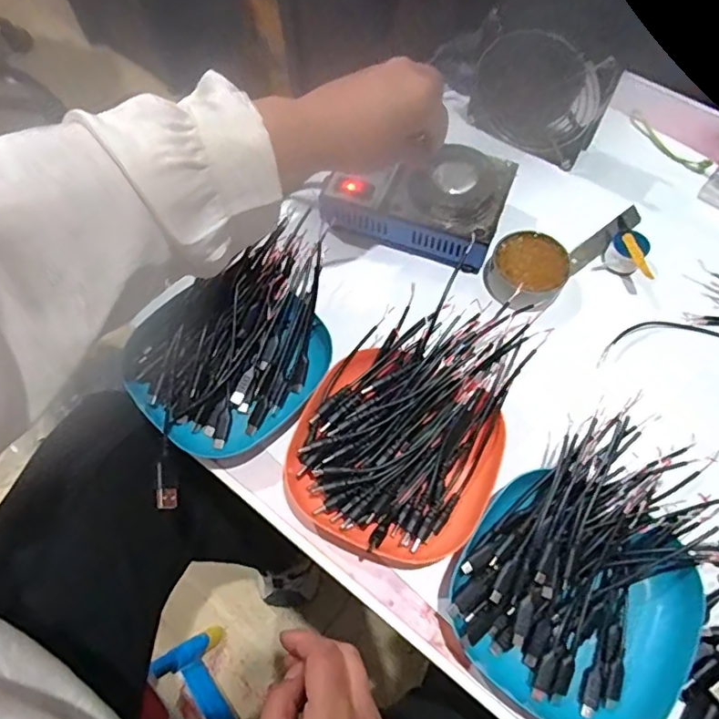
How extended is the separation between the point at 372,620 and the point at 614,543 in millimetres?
585

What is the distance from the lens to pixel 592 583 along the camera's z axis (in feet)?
1.16

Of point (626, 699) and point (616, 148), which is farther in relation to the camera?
point (616, 148)

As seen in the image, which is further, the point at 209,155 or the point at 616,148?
the point at 616,148

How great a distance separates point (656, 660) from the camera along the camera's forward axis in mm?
329

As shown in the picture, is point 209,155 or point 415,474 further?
point 415,474

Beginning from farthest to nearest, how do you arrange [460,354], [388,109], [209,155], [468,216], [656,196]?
[656,196], [468,216], [460,354], [388,109], [209,155]

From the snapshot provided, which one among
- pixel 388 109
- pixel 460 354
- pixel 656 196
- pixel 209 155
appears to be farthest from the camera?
pixel 656 196

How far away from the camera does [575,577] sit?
34.7cm

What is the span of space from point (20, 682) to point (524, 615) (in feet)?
0.91

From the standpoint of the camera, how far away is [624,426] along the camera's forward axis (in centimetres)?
36.7

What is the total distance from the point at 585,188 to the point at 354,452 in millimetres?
343

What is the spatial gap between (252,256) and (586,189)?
0.32m

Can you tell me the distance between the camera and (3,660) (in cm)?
27.2

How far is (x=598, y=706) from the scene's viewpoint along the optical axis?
32.9 cm

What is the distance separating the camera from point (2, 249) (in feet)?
0.92

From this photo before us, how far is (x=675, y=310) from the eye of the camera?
461 millimetres

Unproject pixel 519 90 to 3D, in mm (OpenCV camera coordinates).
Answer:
(152, -255, 521)

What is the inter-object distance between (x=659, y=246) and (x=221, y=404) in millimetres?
402

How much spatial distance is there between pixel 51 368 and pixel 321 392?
173 millimetres

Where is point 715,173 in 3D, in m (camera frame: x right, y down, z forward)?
(0.333, -0.174, 0.512)

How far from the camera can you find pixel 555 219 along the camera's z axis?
50.7 cm

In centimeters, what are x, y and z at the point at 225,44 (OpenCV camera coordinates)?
(-26.7, -62.9, 109.4)
